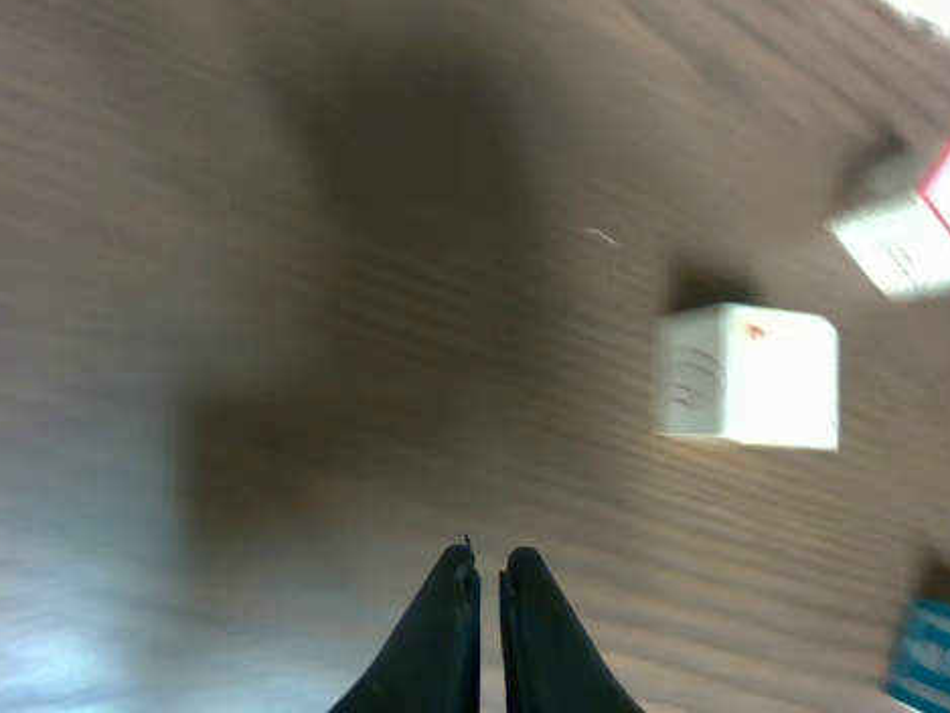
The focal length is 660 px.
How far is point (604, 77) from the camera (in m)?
0.179
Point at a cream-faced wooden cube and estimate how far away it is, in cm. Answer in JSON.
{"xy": [750, 357], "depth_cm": 14.9}
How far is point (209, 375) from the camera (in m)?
0.140
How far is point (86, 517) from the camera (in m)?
0.130
